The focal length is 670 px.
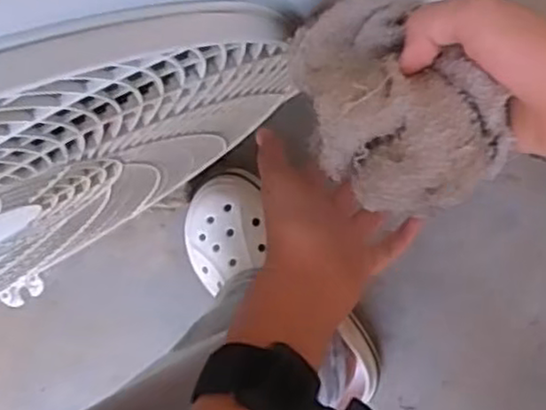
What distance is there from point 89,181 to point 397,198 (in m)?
0.275

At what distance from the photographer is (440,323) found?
0.752 meters

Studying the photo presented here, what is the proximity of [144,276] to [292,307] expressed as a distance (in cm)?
50.7

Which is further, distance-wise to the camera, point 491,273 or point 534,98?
point 491,273

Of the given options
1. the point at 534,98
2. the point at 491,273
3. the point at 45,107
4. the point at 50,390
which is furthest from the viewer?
the point at 50,390

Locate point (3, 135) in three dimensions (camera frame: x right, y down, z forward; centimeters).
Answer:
(-11.9, -3.4, 32.9)

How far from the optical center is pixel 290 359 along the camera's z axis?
36.2 cm

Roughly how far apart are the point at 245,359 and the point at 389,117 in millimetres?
141

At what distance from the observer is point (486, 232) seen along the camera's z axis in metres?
0.720

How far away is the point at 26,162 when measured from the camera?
15.37 inches

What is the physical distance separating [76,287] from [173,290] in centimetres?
12.1

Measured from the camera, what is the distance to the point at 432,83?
308mm

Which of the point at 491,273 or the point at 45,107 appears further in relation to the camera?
the point at 491,273

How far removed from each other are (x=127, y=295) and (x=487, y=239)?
0.435m

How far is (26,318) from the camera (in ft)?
2.940

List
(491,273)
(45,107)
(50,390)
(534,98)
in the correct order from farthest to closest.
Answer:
(50,390) > (491,273) > (45,107) > (534,98)

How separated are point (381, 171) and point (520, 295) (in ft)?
1.550

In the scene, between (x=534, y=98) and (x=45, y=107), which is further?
(x=45, y=107)

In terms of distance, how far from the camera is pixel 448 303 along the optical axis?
2.447ft

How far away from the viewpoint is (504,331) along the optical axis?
0.738 metres

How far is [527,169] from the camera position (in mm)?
687

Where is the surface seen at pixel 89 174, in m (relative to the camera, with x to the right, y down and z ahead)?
(-0.124, -0.025, 0.501)

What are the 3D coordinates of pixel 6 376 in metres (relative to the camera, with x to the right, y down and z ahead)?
(-0.305, 0.195, 0.911)
